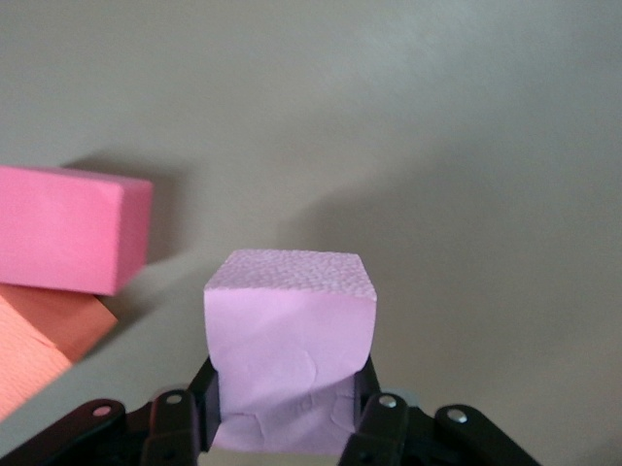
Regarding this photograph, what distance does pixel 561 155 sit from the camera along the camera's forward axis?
0.936ft

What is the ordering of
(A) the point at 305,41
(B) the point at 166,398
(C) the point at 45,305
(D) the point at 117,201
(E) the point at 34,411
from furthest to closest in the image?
(E) the point at 34,411, (A) the point at 305,41, (C) the point at 45,305, (D) the point at 117,201, (B) the point at 166,398

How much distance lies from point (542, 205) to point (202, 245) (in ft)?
0.848

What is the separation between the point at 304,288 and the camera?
0.426 ft

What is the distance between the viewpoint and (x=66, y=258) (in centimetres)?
19.5

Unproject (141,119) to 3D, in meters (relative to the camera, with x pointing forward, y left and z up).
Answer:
(0.241, 0.111, 0.076)

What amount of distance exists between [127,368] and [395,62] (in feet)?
0.940

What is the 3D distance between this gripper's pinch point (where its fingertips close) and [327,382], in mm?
34

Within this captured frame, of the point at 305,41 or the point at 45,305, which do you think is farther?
the point at 305,41

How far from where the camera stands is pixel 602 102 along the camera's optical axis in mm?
282

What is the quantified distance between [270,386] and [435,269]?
189 millimetres

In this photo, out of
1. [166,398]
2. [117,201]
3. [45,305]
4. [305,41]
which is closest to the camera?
[166,398]

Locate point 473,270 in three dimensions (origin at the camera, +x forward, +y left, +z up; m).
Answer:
(0.292, -0.124, -0.026)

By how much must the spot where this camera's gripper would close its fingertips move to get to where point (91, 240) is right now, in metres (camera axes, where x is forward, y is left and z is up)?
(0.031, 0.106, 0.061)

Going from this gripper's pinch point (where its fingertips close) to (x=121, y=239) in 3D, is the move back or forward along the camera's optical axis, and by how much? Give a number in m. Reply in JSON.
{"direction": "forward", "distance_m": 0.041}

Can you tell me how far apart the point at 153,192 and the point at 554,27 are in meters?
0.304

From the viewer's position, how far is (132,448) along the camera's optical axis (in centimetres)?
10.4

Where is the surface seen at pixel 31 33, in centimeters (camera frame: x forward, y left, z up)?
(22.4, 16.9, 12.2)

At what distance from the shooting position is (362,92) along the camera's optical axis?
256 mm

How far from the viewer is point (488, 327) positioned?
303 mm

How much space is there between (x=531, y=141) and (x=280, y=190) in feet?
0.627

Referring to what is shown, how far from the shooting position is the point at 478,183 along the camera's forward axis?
28.0 cm

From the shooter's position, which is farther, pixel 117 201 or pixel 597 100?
pixel 597 100

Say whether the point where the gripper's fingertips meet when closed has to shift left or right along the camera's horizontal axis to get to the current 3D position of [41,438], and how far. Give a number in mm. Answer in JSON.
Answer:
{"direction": "left", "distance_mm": 59}

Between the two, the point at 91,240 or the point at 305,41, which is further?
the point at 305,41

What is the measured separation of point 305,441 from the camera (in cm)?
14.0

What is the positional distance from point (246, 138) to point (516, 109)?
0.646ft
